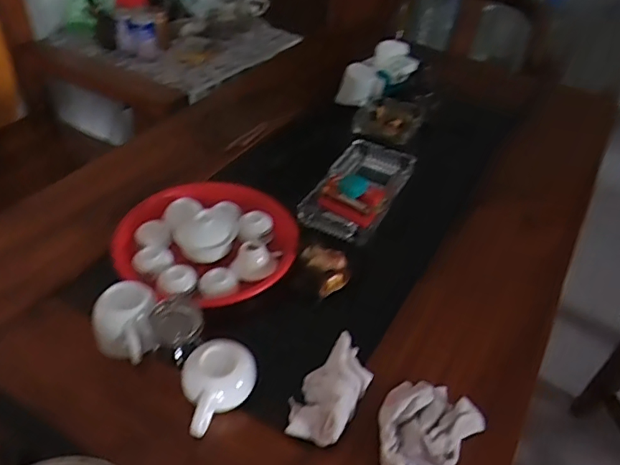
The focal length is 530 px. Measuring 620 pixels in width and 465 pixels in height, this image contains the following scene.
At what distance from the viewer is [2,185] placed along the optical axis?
1395 millimetres

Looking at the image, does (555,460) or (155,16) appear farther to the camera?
(155,16)

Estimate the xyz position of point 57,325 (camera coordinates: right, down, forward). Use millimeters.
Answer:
(-301, 111, 631)

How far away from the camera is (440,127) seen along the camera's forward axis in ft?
3.64

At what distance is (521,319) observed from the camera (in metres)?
0.73

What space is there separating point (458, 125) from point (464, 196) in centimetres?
20.0

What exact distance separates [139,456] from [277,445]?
0.14 meters

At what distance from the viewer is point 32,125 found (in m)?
1.52

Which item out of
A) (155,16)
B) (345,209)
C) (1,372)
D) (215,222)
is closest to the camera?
(1,372)

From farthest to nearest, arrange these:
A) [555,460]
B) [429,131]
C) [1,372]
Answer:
[555,460] → [429,131] → [1,372]

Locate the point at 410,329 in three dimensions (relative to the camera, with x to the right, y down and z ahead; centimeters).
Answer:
(14.6, 14.2, 77.1)

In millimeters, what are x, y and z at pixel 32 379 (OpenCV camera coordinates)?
(-296, 157, 563)

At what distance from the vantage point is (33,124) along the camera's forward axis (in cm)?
152.4

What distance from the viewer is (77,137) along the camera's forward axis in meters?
1.51

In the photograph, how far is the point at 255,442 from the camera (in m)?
0.55

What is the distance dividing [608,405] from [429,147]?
0.79 m

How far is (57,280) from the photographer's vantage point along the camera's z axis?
28.08 inches

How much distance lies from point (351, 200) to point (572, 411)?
3.090ft

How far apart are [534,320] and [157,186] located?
2.214 ft

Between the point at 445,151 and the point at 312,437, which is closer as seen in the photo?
the point at 312,437

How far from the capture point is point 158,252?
0.71 metres

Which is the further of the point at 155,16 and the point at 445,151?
the point at 155,16

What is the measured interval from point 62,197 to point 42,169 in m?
0.82
